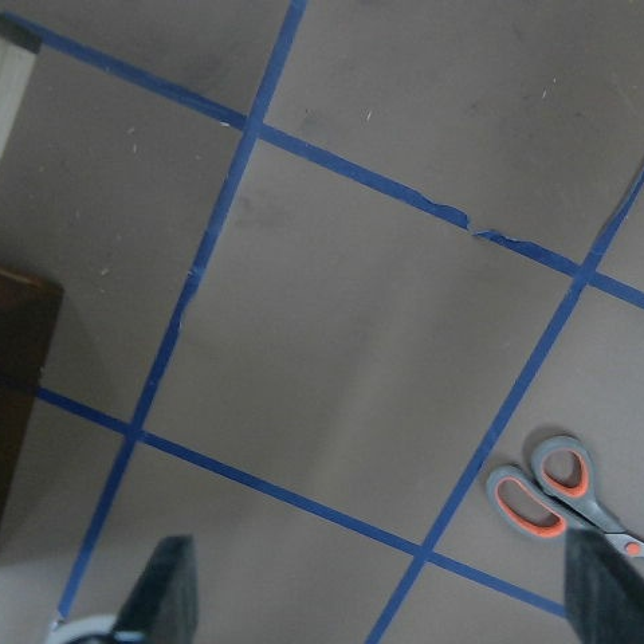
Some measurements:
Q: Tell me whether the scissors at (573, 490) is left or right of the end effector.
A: Right.
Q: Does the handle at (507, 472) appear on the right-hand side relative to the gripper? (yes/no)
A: Yes.
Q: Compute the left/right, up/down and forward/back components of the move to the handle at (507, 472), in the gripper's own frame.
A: 11.4 cm right, 7.9 cm down, 28.3 cm forward.
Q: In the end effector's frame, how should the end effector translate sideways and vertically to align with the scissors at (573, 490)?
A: 16.1 cm right, 9.2 cm down.
